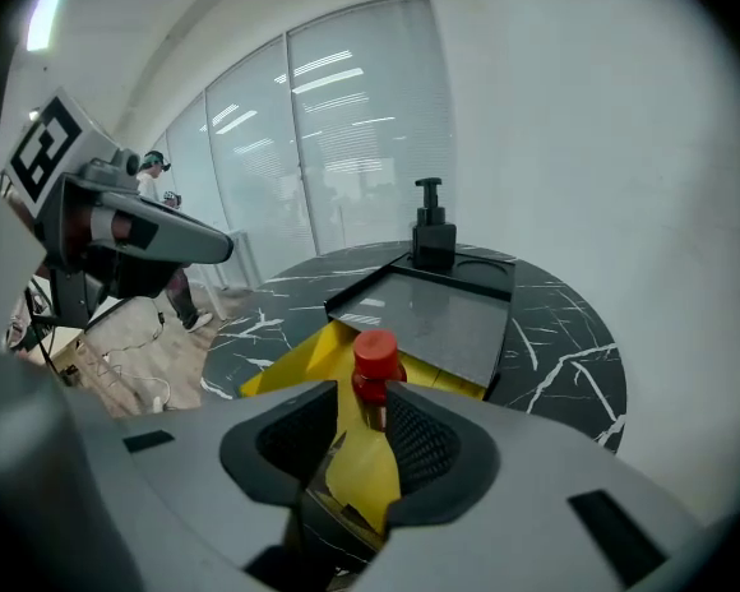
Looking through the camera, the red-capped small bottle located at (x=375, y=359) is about 118 millimetres away.
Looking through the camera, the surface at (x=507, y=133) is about 720 millimetres away.
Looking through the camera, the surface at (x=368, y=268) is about 533 millimetres away.
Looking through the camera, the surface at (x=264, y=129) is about 1146 millimetres away.
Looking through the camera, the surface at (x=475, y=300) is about 242 millimetres away.
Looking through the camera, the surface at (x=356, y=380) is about 138 millimetres away.
